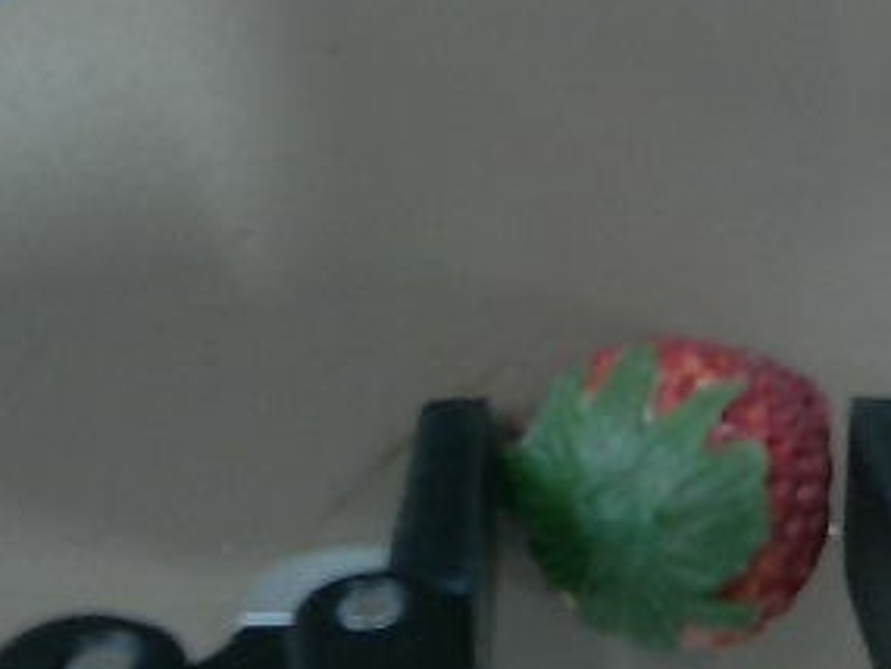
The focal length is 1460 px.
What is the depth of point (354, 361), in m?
0.149
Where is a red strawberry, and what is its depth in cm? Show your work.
Pixel: (667, 476)
Opposite edges: (669, 342), (669, 645)
Apparent span = 645 - 342 = 303 px
Physical span ≈ 3.0 cm
Depth = focal length * physical span / apparent span = 1460 * 3.0 / 303 = 14.5 cm
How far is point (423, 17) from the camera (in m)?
0.143
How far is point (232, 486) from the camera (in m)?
0.148
